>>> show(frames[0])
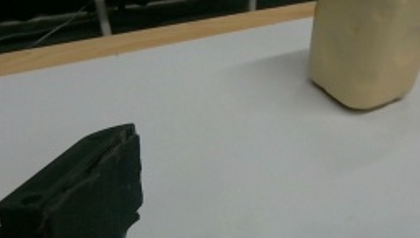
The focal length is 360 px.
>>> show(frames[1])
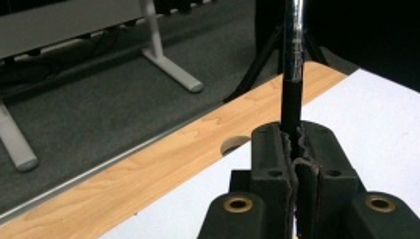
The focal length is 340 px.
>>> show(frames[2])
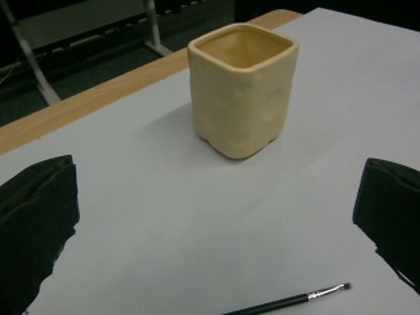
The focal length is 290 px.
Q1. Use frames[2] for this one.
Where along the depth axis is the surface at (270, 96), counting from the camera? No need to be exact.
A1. The camera is 27 centimetres from the surface at (270, 96).

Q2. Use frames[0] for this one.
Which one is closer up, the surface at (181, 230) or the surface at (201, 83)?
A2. The surface at (181, 230) is the nearer one.

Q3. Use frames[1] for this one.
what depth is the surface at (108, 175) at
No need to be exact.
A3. I'd say 41 centimetres.

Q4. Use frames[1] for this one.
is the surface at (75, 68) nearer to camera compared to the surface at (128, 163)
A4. No.

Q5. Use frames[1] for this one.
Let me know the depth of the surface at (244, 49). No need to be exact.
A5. Approximately 192 centimetres.

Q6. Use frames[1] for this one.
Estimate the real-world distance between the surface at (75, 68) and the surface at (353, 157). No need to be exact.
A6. That's roughly 175 centimetres.

